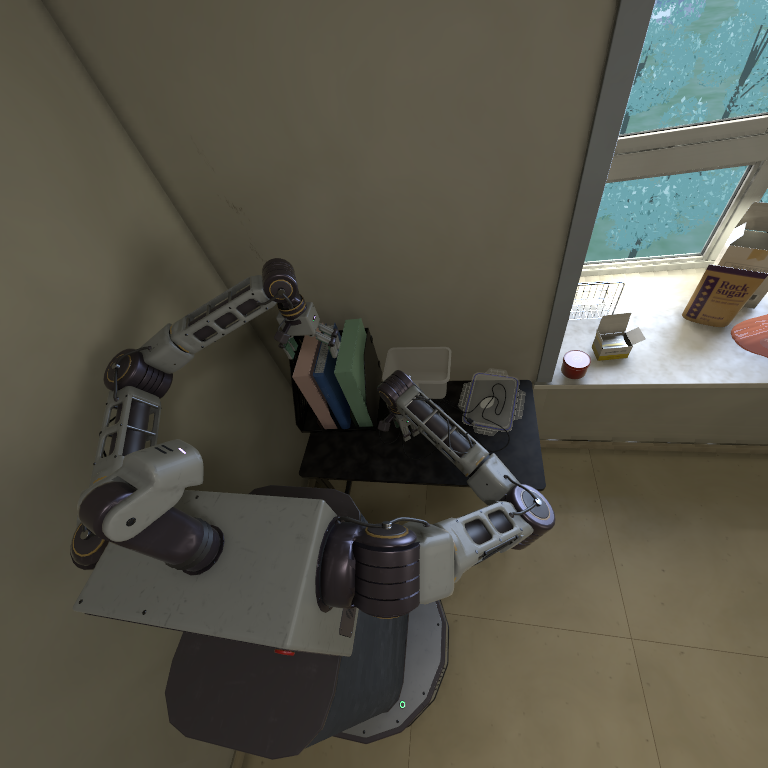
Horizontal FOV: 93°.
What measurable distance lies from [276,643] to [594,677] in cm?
145.1

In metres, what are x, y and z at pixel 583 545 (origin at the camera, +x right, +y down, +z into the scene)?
(0.866, 0.701, 1.561)

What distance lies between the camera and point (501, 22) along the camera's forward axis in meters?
0.675

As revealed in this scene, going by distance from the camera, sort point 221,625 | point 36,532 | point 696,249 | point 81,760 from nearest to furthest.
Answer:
point 221,625 < point 36,532 < point 81,760 < point 696,249

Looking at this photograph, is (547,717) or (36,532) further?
(547,717)

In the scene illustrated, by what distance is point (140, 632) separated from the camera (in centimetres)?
94.6

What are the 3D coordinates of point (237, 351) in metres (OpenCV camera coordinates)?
(-0.551, -0.122, 1.351)

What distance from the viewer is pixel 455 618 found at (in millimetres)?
1489

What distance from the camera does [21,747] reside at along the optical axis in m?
0.695

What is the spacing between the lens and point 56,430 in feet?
2.489

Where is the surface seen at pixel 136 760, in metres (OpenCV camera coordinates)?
(-0.641, 0.975, 0.931)

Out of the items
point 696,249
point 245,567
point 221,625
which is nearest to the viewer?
point 221,625

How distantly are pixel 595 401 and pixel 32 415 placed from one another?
179.1 centimetres

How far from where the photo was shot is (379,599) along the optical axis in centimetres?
49.6

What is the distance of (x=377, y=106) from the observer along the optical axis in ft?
2.641

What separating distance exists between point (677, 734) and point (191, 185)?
228.2 centimetres

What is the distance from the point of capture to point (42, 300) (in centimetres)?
73.6

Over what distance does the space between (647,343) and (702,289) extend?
0.268 metres

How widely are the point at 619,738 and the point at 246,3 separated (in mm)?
2250

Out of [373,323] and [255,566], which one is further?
[373,323]

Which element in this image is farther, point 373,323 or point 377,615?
point 373,323

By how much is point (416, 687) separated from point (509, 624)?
477mm

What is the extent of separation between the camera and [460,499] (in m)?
1.783
